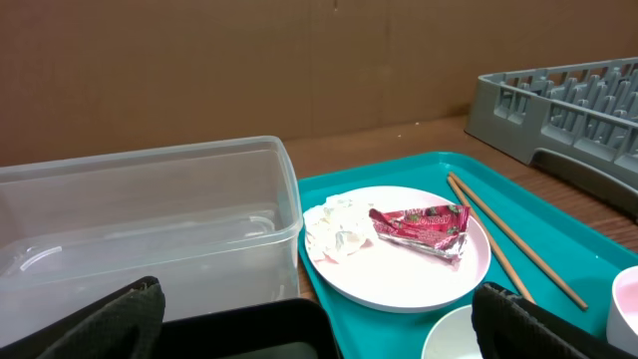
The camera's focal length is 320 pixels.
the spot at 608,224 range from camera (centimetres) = 37.3
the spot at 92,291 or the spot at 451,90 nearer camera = spot at 92,291
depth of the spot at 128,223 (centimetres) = 37.5
